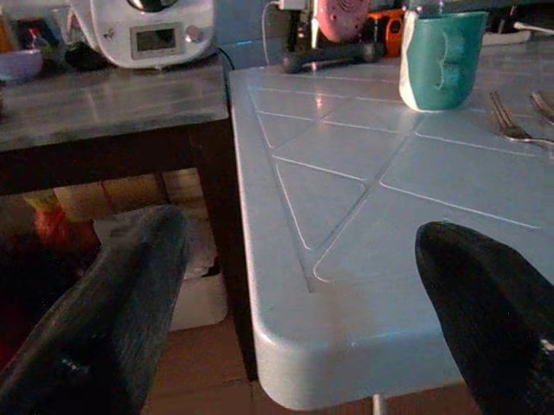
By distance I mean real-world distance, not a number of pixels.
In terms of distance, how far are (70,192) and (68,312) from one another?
1097mm

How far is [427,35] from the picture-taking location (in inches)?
13.09

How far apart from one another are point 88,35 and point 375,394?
109.3cm

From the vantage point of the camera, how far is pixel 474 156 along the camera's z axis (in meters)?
0.275

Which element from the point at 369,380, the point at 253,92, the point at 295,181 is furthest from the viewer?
the point at 253,92

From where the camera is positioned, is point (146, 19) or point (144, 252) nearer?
point (144, 252)

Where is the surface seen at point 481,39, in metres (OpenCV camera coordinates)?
(0.191, -0.159, 0.330)

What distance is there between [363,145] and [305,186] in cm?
8.7

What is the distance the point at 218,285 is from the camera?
968mm

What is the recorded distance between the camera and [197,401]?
86.8 cm

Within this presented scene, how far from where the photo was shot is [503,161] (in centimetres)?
26.5

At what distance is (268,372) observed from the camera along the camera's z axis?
0.153m

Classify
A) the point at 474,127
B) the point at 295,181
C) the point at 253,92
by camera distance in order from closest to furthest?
the point at 295,181 < the point at 474,127 < the point at 253,92

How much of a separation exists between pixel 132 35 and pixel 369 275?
82.8 centimetres

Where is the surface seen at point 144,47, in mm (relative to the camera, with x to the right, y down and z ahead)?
(-300, -357, 777)

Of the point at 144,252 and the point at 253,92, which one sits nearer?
the point at 144,252

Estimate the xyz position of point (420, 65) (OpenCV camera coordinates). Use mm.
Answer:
(140, -142, 350)

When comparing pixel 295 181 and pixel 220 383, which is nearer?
pixel 295 181

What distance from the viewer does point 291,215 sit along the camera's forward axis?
22.6cm

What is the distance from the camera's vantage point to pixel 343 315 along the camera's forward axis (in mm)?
149

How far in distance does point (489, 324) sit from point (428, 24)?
1.108 feet

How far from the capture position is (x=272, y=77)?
0.632 m

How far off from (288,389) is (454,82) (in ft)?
1.073
